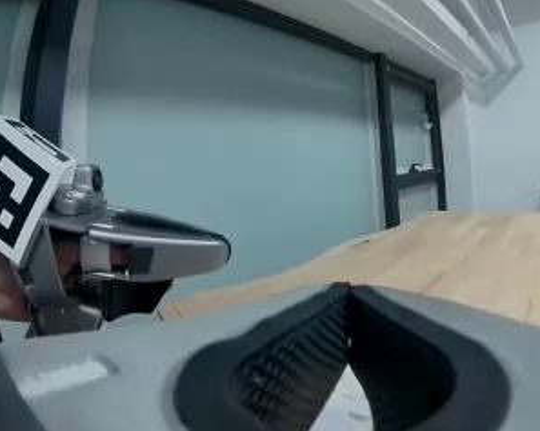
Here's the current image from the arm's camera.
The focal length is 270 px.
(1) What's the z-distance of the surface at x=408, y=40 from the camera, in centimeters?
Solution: 131.1
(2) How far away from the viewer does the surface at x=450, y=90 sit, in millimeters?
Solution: 1971
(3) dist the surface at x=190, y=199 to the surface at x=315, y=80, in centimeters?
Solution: 89.6
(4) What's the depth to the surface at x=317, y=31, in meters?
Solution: 1.245
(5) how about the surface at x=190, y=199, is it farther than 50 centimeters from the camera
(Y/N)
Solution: Y.
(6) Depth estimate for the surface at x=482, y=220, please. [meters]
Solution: 1.018
